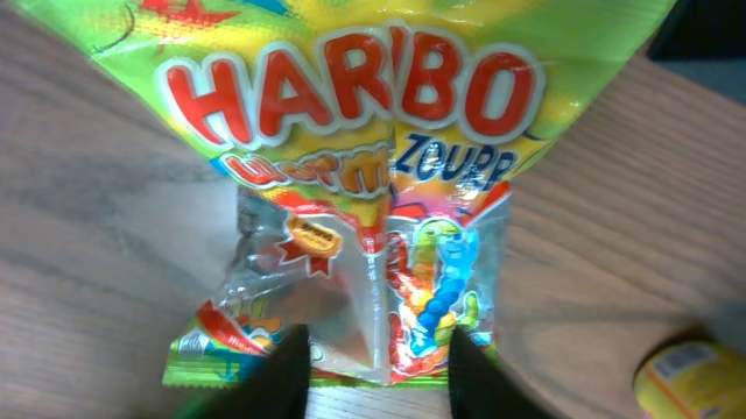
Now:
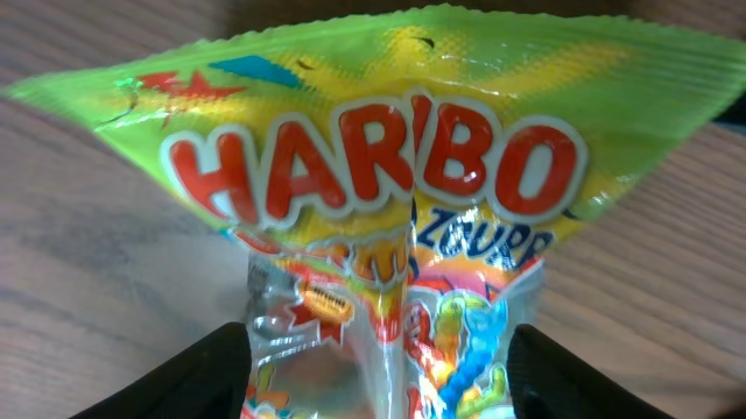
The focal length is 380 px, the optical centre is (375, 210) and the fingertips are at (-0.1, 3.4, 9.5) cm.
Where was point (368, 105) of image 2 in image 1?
[350, 33]
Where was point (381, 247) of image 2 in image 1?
[366, 159]
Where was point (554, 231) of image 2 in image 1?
[517, 151]
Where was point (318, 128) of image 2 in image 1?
[305, 55]
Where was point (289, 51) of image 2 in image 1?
out of view
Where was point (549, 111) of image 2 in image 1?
[511, 39]
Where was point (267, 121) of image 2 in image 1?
[257, 49]
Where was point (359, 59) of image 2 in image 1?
out of view
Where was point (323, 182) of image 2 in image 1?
[310, 102]
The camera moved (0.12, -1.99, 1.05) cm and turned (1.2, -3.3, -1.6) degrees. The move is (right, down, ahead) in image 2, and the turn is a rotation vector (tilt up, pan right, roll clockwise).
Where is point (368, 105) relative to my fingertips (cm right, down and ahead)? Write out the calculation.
Match in image 1: (350, 33)
Lens distortion: small
Without the rotation = (350, 33) rotated by (-1.2, 3.3, 1.6) degrees = (377, 43)
Shift in y = 43 − 105 = -62 px
Pixels from centre = 43 − 210 = -167 px
Depth = (focal length × move down − pixels from centre × move ahead) / shift = (380 × (-1.99) − (-167) × 1.05) / (-62) = (-756.2 − (-175.35)) / (-62) = -580.85 / (-62) = 9.4 cm
Right of the camera = (x − centre x) × depth / focal length = (368 − 375) × 9.4 / 380 = -0.2 cm
Down from the camera = (y − centre y) × depth / focal length = (105 − 210) × 9.4 / 380 = -2.6 cm
From the fingertips = (right, down, depth) − fingertips = (-0.2, -2.6, 9.4) − (-0.1, 3.4, 9.5) = (-0.1, -6.0, -0.1) cm
Between the fingers? no
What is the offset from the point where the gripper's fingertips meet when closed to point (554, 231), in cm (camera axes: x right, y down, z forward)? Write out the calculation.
Match in image 1: (517, 151)
Lens distortion: small
Without the rotation = (517, 151) rotated by (-1.2, 3.3, 1.6) degrees = (544, 162)
Shift in y = 162 − 231 = -69 px
Pixels from centre = 162 − 210 = -48 px
Depth = (focal length × move down − pixels from centre × move ahead) / shift = (380 × (-1.99) − (-48) × 1.05) / (-69) = (-756.2 − (-50.4)) / (-69) = -705.8 / (-69) = 10.2 cm
Right of the camera = (x − centre x) × depth / focal length = (554 − 375) × 10.2 / 380 = 4.8 cm
Down from the camera = (y − centre y) × depth / focal length = (231 − 210) × 10.2 / 380 = 0.6 cm
From the fingertips = (right, down, depth) − fingertips = (4.8, 0.6, 10.2) − (-0.1, 3.4, 9.5) = (4.9, -2.8, 0.7) cm
Between the fingers? no
